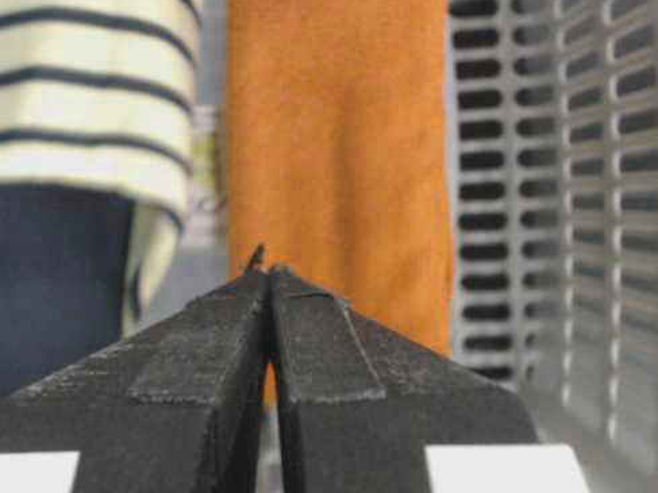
Pixel (124, 96) sits 0.26 metres from the camera.
Pixel (33, 230) sits 0.27 metres from the camera.
Pixel (64, 15) sits 0.26 metres from the camera.
Pixel (426, 311) sits 0.29 metres from the camera.
